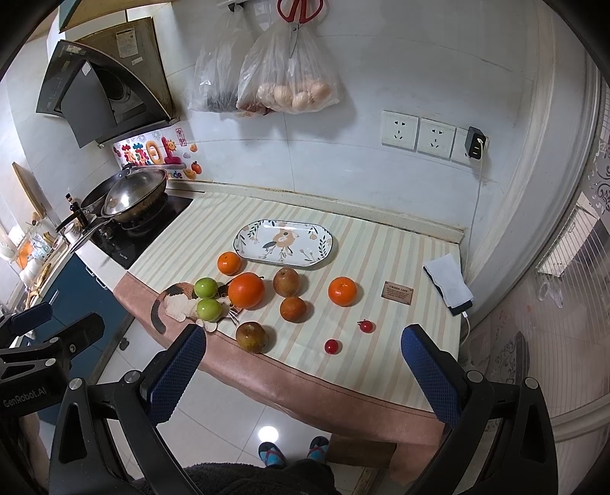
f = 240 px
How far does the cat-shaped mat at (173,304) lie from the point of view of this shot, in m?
That's 0.563 metres.
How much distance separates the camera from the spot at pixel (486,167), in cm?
Estimated at 42.3 centimetres.
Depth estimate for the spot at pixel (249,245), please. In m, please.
Close to 0.670 metres.
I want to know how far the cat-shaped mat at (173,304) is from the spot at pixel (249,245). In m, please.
Looks like 0.275 metres.
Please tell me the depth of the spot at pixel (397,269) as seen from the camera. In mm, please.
The spot at pixel (397,269) sits about 580 millimetres away.
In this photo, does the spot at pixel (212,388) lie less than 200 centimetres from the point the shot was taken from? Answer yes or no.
Yes
